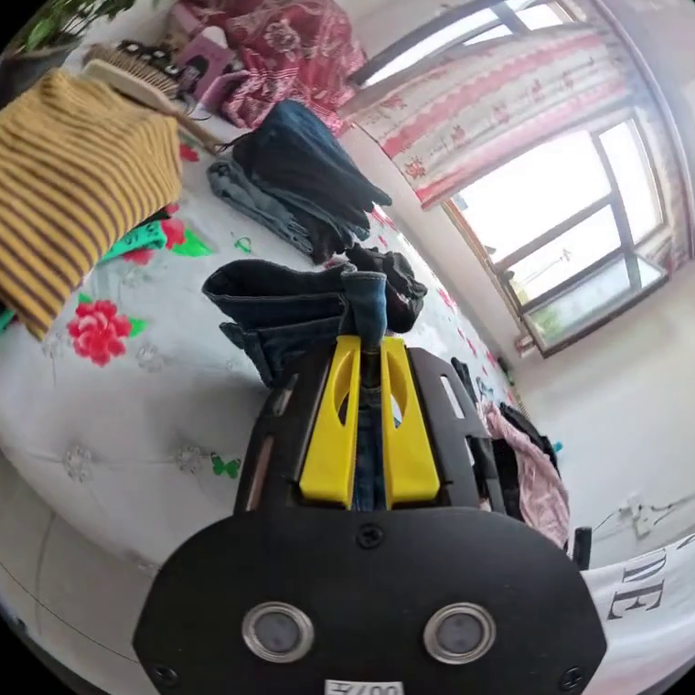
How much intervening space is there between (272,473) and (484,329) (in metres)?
2.73

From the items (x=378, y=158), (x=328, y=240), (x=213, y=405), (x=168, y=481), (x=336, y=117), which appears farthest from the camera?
(x=378, y=158)

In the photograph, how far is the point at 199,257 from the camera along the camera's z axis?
1.335 ft

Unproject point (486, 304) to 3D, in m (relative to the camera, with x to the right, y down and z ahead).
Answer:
(1.335, -0.405, 2.219)

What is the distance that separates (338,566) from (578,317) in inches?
132.71

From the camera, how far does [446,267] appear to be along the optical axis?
2059 millimetres

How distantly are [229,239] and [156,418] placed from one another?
38.3cm

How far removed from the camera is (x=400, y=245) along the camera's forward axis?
1.58 metres

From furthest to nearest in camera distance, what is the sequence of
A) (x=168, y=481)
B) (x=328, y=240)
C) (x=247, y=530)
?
(x=328, y=240)
(x=168, y=481)
(x=247, y=530)

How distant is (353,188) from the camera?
0.60 m

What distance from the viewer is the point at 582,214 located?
1.67m

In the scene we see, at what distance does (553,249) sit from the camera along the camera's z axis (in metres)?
2.03

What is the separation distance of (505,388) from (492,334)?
2.018 feet

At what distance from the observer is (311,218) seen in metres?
0.63

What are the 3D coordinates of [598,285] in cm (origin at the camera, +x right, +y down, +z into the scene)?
(279.0, -66.9, 194.3)

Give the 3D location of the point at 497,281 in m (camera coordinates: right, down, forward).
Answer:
(1.412, -0.623, 2.112)

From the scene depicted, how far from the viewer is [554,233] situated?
191.0cm

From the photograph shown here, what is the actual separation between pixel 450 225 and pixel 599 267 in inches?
75.13

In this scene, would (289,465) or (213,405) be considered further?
(213,405)

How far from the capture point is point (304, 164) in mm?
514

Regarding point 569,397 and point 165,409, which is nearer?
point 165,409

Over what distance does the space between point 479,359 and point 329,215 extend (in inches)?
63.34

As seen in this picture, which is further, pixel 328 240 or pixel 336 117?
pixel 336 117
